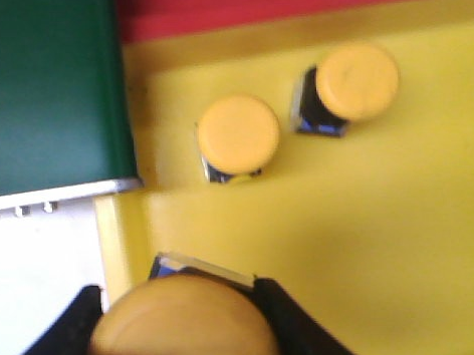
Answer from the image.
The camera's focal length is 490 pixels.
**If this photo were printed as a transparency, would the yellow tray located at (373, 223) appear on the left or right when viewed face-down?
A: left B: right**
A

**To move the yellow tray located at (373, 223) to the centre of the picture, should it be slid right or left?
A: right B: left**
B

